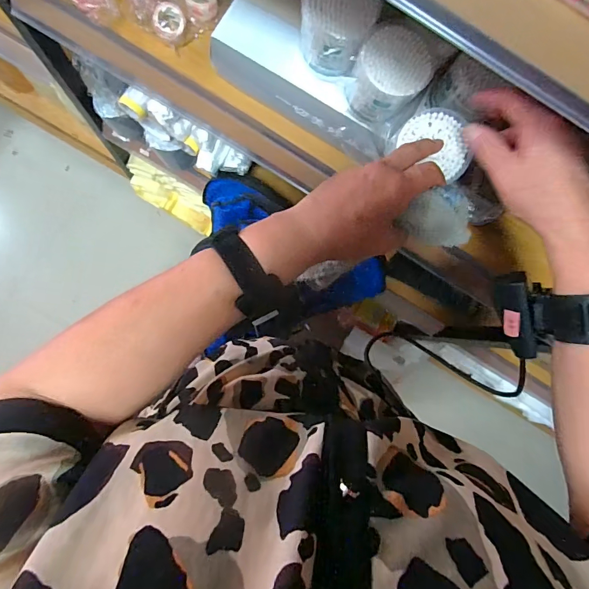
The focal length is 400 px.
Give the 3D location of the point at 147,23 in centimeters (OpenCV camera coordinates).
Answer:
(-17.5, -32.4, 45.7)

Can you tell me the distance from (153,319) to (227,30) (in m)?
0.359

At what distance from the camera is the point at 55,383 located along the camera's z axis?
0.237m

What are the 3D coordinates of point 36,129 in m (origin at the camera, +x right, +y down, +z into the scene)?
(-0.854, -0.550, 1.286)

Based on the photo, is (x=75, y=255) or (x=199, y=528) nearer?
(x=199, y=528)

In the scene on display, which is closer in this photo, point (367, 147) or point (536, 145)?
point (536, 145)

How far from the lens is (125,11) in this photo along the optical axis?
1.515 feet

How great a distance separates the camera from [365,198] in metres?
0.299

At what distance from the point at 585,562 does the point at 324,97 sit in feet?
1.473

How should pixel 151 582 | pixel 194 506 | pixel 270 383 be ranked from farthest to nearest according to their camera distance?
pixel 270 383
pixel 194 506
pixel 151 582

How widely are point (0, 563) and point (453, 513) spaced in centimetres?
20.3

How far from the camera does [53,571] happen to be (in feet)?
0.521

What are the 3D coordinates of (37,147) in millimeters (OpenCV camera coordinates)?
(-883, -508, 1338)

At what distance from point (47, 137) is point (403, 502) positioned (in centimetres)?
156.0

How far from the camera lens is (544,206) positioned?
0.297m

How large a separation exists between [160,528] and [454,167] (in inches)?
14.51

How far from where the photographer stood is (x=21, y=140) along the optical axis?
4.303ft

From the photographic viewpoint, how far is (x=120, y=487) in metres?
0.194

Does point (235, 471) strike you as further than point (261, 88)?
No

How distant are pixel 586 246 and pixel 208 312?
0.886 ft

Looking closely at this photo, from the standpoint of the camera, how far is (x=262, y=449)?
0.734 feet

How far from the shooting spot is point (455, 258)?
1.727 feet

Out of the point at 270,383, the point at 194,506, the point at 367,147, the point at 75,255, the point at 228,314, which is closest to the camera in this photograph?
the point at 194,506
